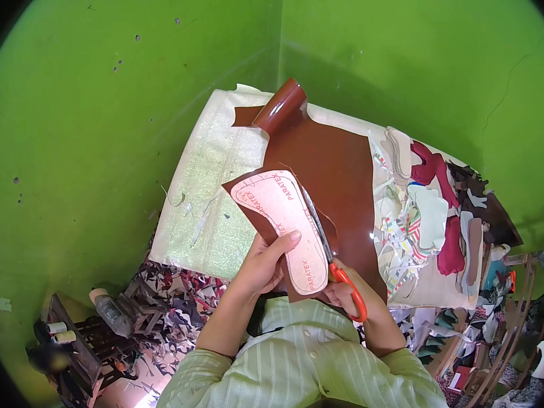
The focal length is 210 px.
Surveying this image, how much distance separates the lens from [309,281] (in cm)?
23.7

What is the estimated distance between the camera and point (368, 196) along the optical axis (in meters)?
0.55

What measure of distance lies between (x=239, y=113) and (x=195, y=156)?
0.669 ft

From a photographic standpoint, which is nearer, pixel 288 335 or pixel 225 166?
pixel 288 335

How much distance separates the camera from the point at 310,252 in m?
0.25

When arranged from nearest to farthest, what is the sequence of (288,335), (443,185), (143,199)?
(288,335) → (443,185) → (143,199)

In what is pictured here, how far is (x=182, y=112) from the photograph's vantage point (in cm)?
79.1

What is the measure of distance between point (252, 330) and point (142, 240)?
1023 millimetres

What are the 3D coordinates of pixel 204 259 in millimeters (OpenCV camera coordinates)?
(-182, 149, 530)

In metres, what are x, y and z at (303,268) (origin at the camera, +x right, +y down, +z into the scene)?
(0.039, 0.079, 0.248)

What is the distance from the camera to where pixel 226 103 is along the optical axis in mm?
642

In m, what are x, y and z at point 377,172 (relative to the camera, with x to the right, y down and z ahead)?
(0.330, -0.101, 0.598)

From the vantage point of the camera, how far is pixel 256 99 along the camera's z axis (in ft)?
2.19

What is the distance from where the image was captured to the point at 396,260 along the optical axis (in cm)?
51.8

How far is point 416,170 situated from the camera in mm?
595

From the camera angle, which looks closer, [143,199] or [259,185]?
[259,185]

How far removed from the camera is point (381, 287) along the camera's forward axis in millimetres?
457

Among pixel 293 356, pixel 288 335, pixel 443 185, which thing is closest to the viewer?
pixel 293 356

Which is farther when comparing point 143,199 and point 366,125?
point 143,199

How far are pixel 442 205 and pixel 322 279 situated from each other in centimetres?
58.4

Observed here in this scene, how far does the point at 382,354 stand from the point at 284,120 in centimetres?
59.6

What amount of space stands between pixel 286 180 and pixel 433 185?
0.66 metres

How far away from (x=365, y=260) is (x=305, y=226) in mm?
329
